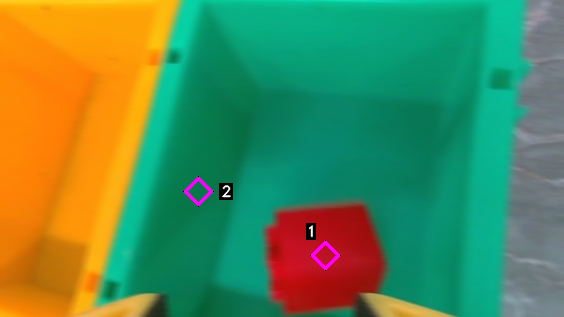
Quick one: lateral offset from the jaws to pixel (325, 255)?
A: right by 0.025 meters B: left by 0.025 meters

A

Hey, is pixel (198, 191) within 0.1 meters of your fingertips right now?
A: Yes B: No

A

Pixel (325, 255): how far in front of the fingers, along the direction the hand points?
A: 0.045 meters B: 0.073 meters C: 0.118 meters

A

